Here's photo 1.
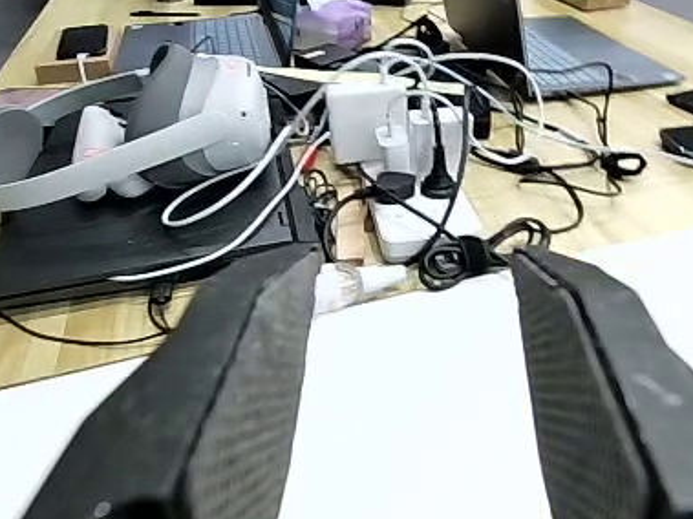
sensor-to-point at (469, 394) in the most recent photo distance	36.1 centimetres.
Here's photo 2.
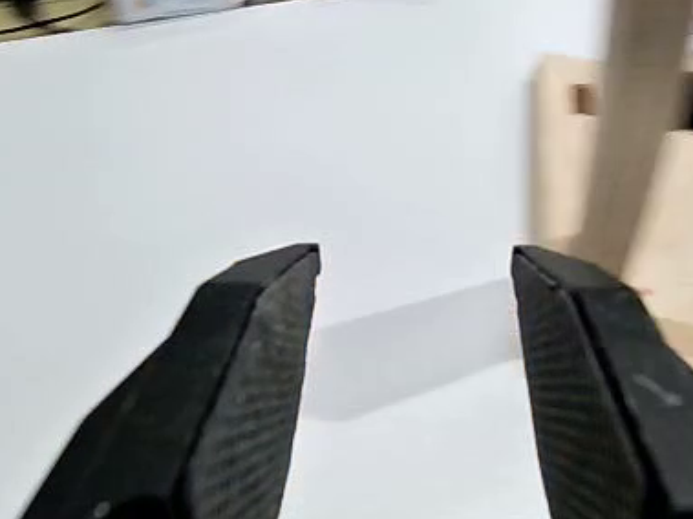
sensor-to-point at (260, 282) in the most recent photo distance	7.8 centimetres.
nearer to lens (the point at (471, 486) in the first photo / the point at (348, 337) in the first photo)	The point at (471, 486) in the first photo.
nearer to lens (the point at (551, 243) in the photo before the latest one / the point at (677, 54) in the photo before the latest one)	The point at (551, 243) in the photo before the latest one.
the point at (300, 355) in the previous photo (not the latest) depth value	9.2 centimetres.
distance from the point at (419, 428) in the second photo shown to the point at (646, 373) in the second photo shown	16.8 centimetres.
